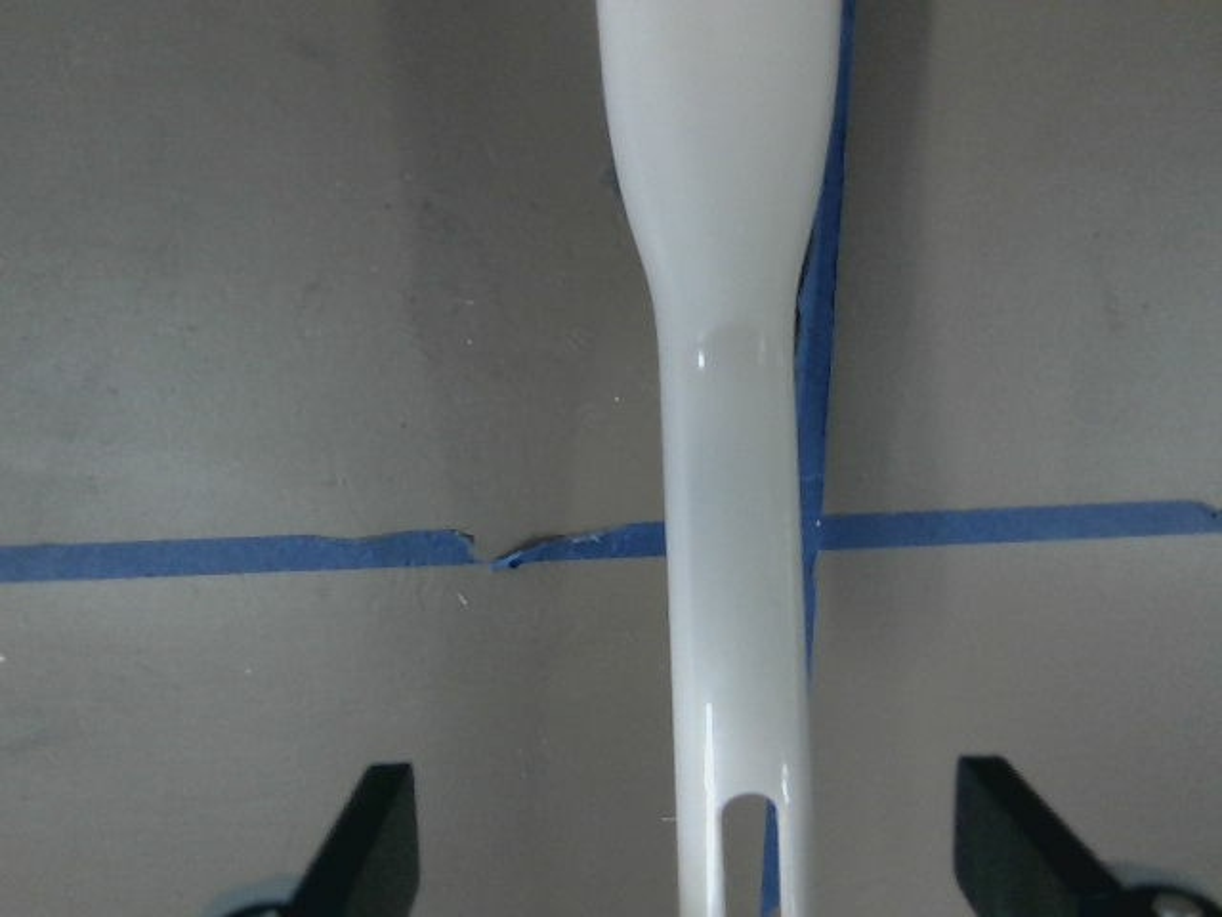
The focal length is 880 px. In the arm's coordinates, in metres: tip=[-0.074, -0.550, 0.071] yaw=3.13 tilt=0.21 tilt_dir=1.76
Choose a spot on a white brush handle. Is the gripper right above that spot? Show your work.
White brush handle: pixel (718, 86)
Spot straight below the gripper: (681, 784)
Error right in the image: about 0.006 m
Error up in the image: about 0.118 m
Image right, in the arm's axes = (cos(yaw), sin(yaw)) = (cos(3.13), sin(3.13)) = (-1.000, 0.012)
Image up, in the arm's axes = (-sin(yaw), cos(yaw)) = (-0.012, -1.000)
Move = error right * image right + error up * image up = 0.006 * (-1.000, 0.012) + 0.118 * (-0.012, -1.000) = (-0.007, -0.118) m
Target = tip + move = (-0.074, -0.550) + (-0.007, -0.118) = (-0.081, -0.668) m
Distance to move = sqrt((-0.007)^2 + (-0.118)^2) = 0.118 m
Lined up (within 0.02 m)? 0.118 >= 0.02, so no
